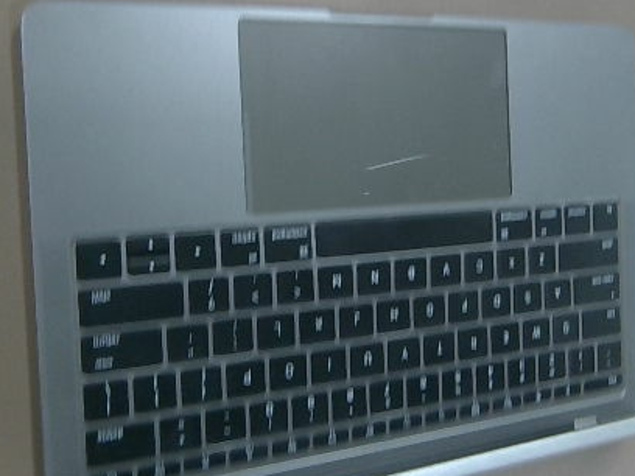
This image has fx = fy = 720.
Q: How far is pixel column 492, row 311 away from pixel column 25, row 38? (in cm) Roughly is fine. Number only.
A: 24
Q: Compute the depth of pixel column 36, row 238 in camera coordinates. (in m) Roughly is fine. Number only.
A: 0.29
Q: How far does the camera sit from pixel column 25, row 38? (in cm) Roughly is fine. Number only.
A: 28
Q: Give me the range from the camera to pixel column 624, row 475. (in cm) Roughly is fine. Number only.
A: 41
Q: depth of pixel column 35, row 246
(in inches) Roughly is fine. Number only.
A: 11
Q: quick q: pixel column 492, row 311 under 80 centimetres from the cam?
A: Yes
